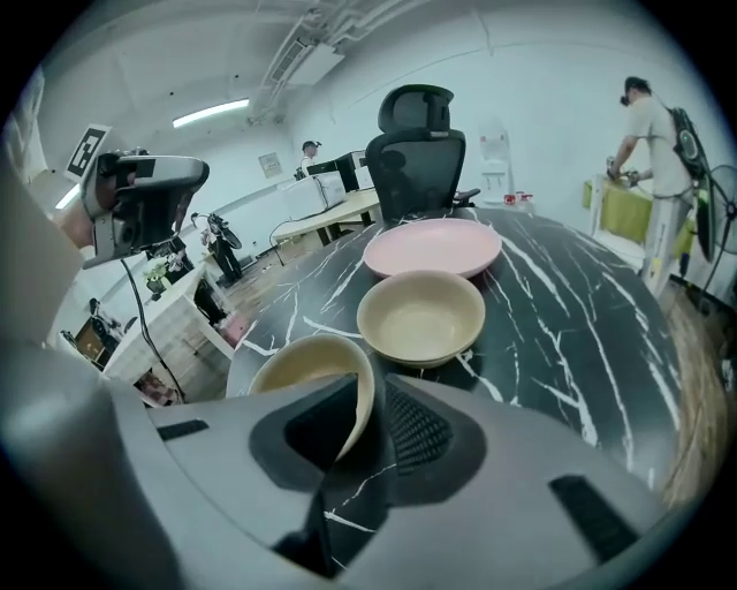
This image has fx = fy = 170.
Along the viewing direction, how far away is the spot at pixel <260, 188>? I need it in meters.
Maybe 3.388 meters.
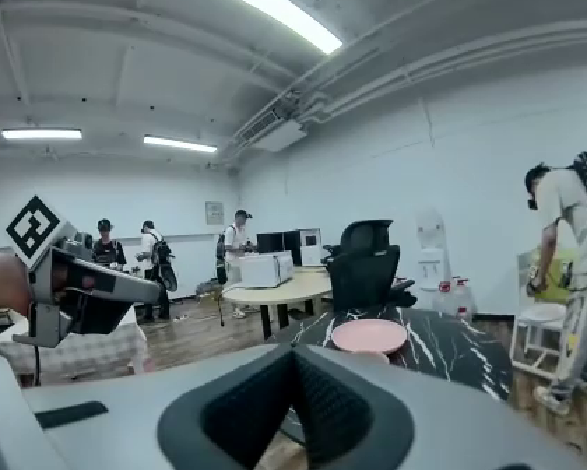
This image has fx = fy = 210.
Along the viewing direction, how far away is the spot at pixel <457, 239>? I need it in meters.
Maybe 1.957 meters.
